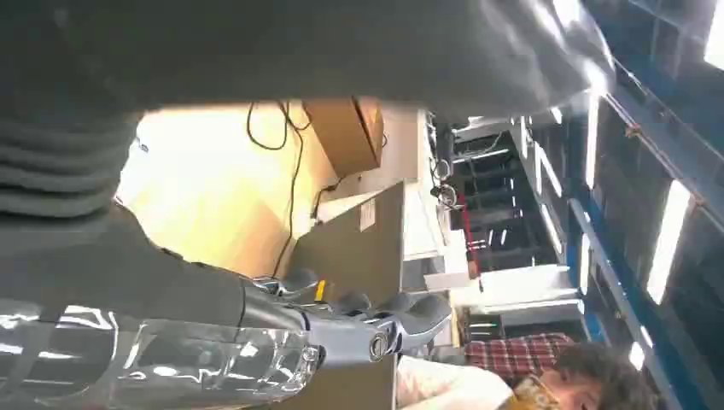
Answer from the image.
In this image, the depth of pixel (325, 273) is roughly 556 mm.
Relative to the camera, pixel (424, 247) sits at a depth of 771 mm.
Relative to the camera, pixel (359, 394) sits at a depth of 373 mm.
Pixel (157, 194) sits 406 mm from the camera.
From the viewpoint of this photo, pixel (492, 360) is 1980 mm away.
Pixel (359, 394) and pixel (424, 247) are 433 mm apart.
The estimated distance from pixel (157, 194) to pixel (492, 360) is 2009 mm.
